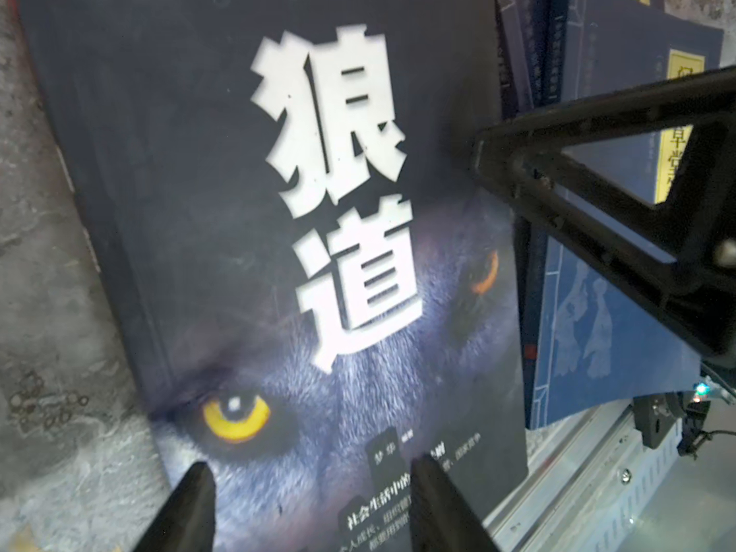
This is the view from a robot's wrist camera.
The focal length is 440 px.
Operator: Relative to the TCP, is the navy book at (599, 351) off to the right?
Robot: Yes
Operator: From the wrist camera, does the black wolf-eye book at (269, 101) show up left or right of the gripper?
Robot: Left
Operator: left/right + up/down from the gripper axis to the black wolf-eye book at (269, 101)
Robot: 1.2 centimetres left; 6.2 centimetres up
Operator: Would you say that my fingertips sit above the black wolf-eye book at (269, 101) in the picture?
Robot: No
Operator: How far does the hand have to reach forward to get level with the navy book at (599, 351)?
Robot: Roughly 10.1 centimetres
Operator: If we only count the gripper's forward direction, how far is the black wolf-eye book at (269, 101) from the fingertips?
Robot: Roughly 5.5 centimetres
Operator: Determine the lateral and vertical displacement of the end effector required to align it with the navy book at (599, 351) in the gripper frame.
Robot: 13.7 centimetres right; 5.8 centimetres down
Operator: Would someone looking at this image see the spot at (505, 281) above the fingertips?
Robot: Yes
